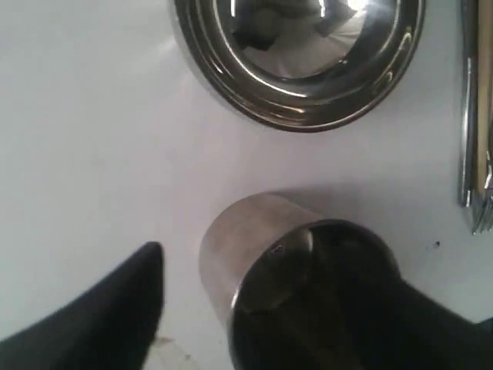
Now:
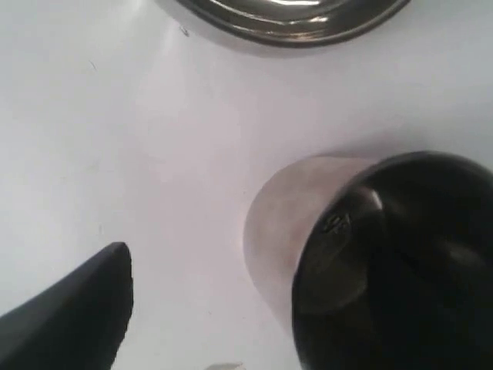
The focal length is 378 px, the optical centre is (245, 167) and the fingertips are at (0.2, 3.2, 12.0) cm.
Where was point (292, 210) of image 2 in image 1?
[247, 237]
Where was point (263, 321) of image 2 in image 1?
[203, 310]
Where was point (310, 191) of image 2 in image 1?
[264, 226]
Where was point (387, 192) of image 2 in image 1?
[319, 240]
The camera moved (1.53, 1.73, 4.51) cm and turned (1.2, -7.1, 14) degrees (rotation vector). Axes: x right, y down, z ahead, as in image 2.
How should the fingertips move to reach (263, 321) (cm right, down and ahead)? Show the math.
Same point in image 1: (203, 310)
Lens distortion: small
With the camera's turn undone = (203, 310) rotated by (-1.2, 7.1, -14) degrees = (286, 319)
Parallax in x = 286 - 263 = 23 px
Pixels from centre = 286 - 245 = 41 px
Depth = (focal length * move right - pixels from centre * move ahead) / parallax = (378 * 1.53 - 41 * 4.51) / 23 = (578.34 - 184.91) / 23 = 393.43 / 23 = 17.1 cm
Right of the camera = (x - centre x) * depth / focal length = (263 - 245) * 17.1 / 378 = 0.8 cm
Down from the camera = (y - centre y) * depth / focal length = (321 - 167) * 17.1 / 378 = 7.0 cm
From the fingertips = (right, down, depth) - fingertips = (0.8, 7.0, 17.1) - (0.2, 3.2, 12.0) = (0.6, 3.8, 5.1) cm
Between the fingers? no
